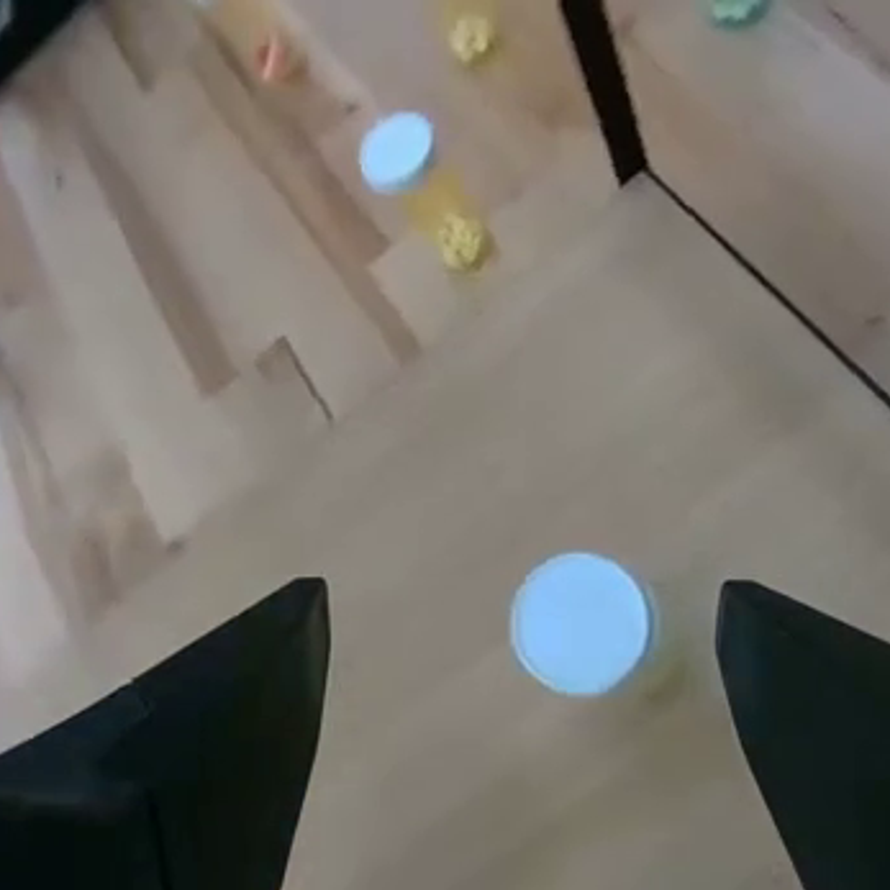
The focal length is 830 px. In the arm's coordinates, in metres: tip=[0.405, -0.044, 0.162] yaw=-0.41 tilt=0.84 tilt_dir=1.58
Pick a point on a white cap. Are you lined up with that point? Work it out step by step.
White cap: at (586, 624)
Spot straight below the gripper: (615, 665)
Gap right in the picture: about -0.005 m
Gap up in the picture: about 0.007 m
Picture right, in the arm's axes = (cos(yaw), sin(yaw)) = (cos(-0.41), sin(-0.41)) = (0.917, -0.399)
Picture up, in the arm's axes = (-sin(yaw), cos(yaw)) = (0.399, 0.917)
Move = gap right * picture right + gap up * picture up = -0.005 * (0.917, -0.399) + 0.007 * (0.399, 0.917) = (-0.002, 0.008) m
Goal = tip + move = (0.405, -0.044) + (-0.002, 0.008) = (0.403, -0.036) m
Distance to move = sqrt((-0.002)^2 + 0.008^2) = 0.008 m
Lined up (within 0.02 m)? 0.008 < 0.02, so yes
